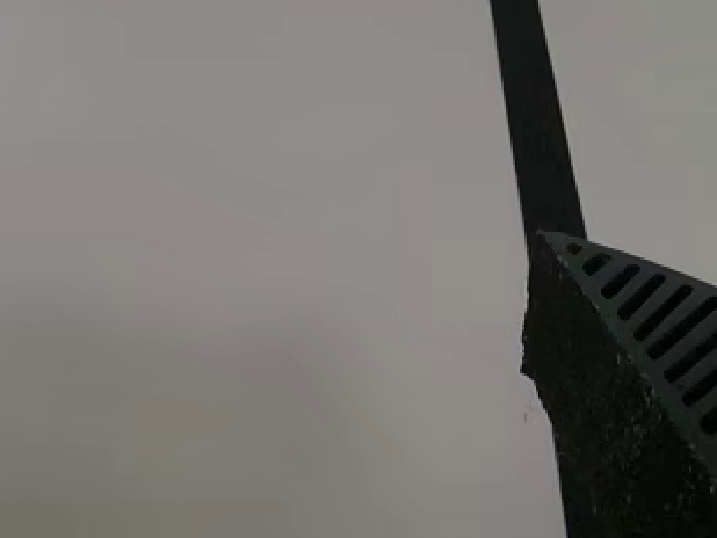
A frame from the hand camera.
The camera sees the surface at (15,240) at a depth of 13.8 in.
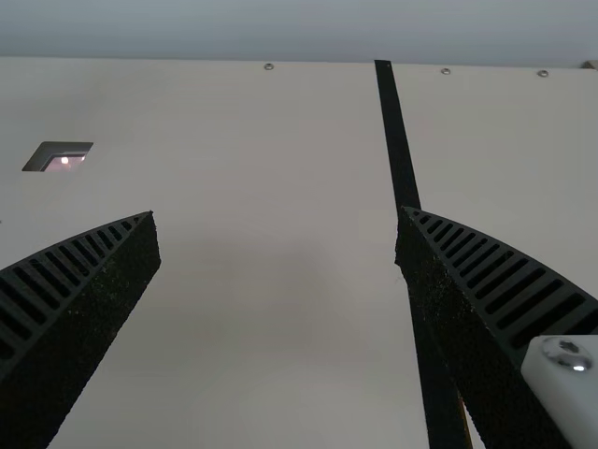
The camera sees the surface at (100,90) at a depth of 19.7 in.
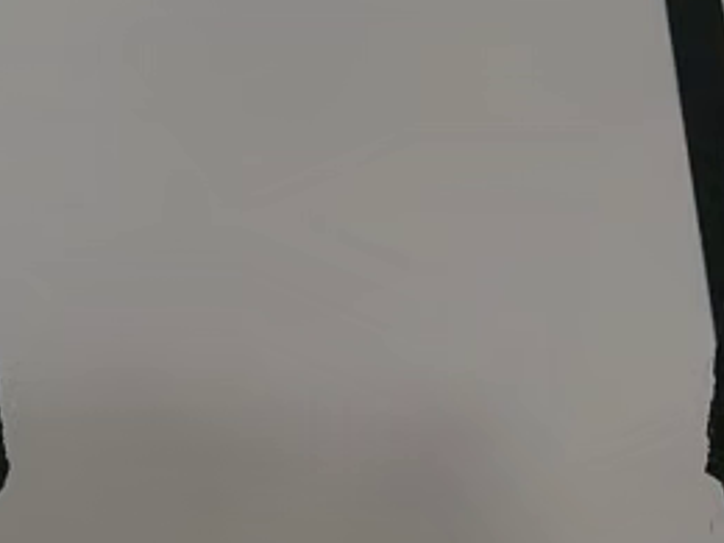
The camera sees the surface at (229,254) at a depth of 15.1 in.
